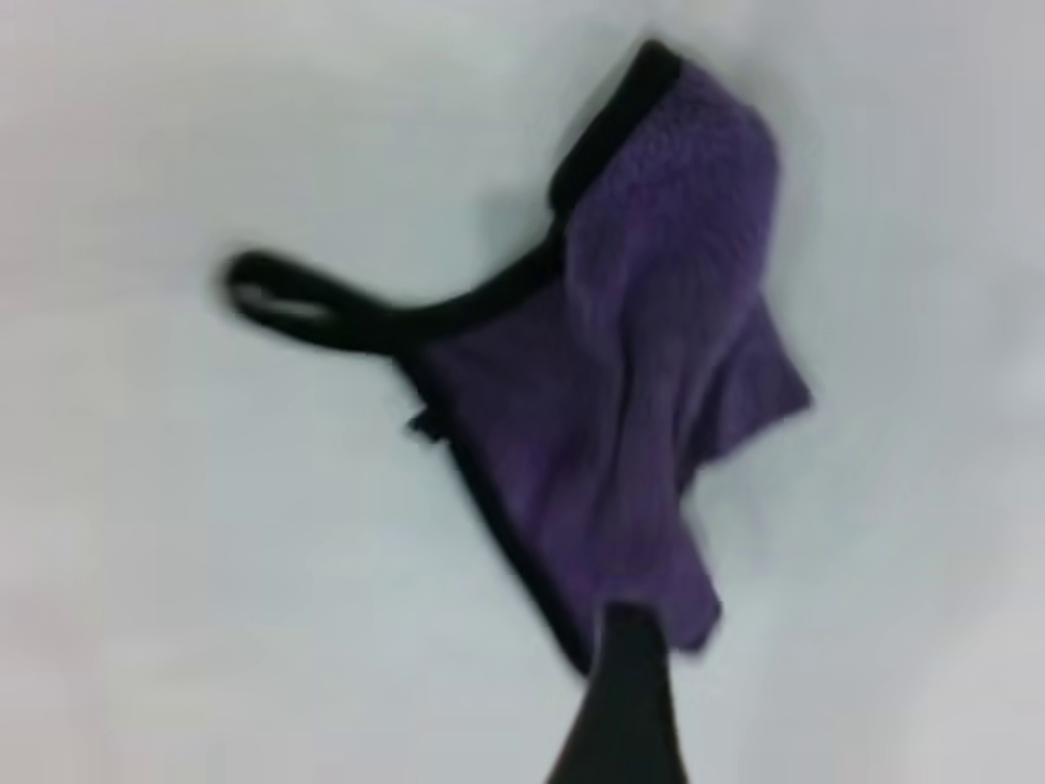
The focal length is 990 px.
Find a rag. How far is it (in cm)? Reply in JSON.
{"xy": [652, 358], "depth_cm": 24.7}
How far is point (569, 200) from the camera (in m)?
0.241
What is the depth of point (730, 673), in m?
0.311
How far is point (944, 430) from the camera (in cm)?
27.3
